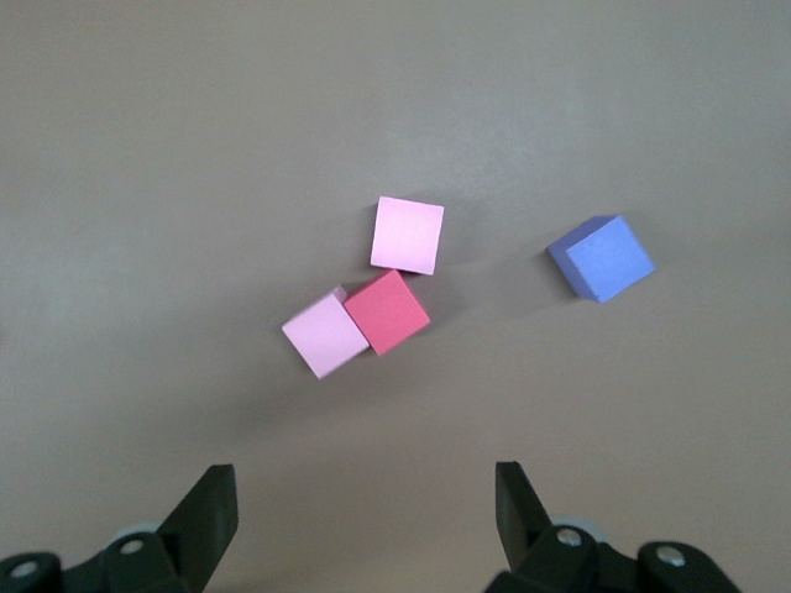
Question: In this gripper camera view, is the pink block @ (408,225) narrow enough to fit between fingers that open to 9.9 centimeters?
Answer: yes

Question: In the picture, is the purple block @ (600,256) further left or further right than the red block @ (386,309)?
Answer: right

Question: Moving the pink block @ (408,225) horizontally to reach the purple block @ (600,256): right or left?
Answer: right

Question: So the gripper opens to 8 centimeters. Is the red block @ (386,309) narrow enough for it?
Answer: yes

